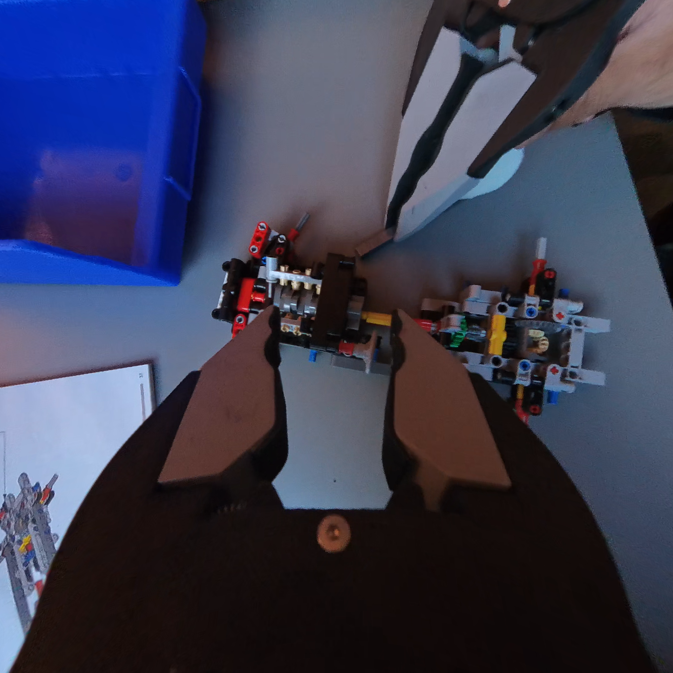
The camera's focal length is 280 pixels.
What distance separates the surface at [248, 54] from the surface at [246, 364]? 28.8 centimeters.
What distance separates the surface at [603, 281] from the surface at [624, 326]? 3.2 centimeters.
What distance separates the surface at [532, 342] from the surface at [234, 286]? 19.1 centimeters.
What distance is the surface at [603, 281] from the camera at? 19.2 centimeters.
The surface at [248, 54] or the surface at [234, 286], which one's closer? The surface at [234, 286].
What depth does the camera see the surface at [532, 342] at? 17.4 centimeters.
Depth to the surface at [624, 326], please. 18.8 centimeters.
please estimate depth for the surface at [246, 364] 9.4 centimeters.
